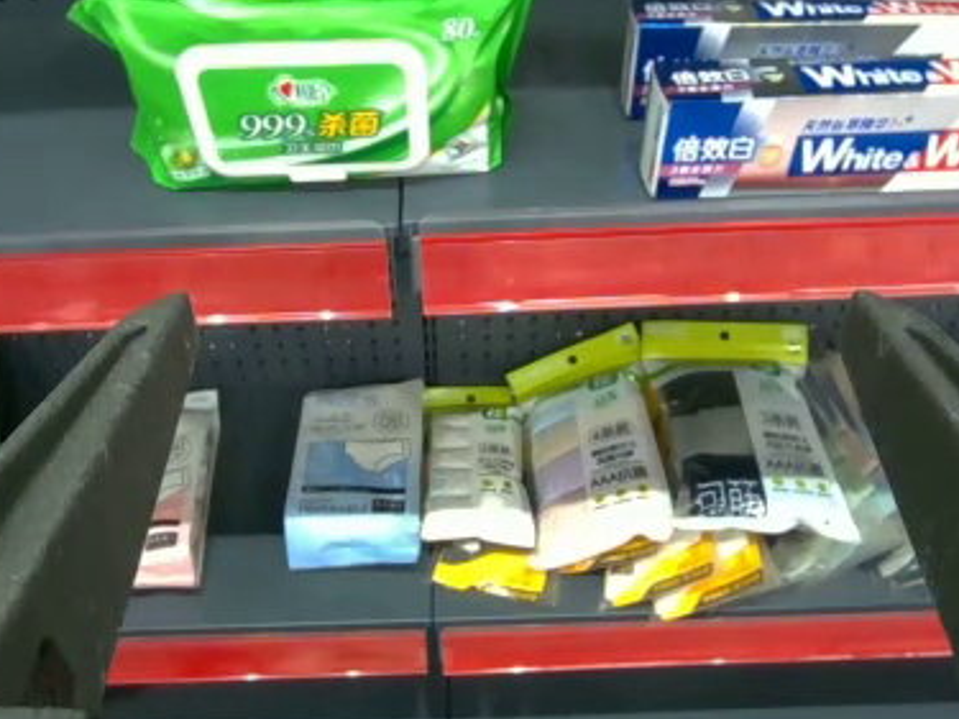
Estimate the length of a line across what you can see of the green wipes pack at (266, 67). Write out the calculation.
Physical size: about 18.4 cm
Opposite edges: (130, 76), (515, 53)
Size in the image = sqrt((515 - 130)^2 + (76 - 53)^2) = 386 px
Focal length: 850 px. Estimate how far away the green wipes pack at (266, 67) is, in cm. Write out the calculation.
Depth = focal length * physical size / size in the image = 850 * 18.4 / 386 = 40.5 cm
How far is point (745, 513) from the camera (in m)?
0.67
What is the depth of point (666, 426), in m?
0.77
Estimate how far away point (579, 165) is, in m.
0.46
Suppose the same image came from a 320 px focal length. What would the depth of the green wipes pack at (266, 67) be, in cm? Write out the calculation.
Depth = focal length * physical size / size in the image = 320 * 18.4 / 386 = 15.3 cm
